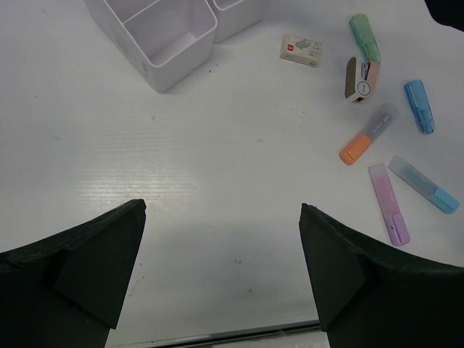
To grasp the white eraser at (299, 50), what opening width is needed? No need to be exact. -> 3 cm
Could you tell me how long the white eraser at (299, 50) is in the real world? No need to be exact. -> 6 cm
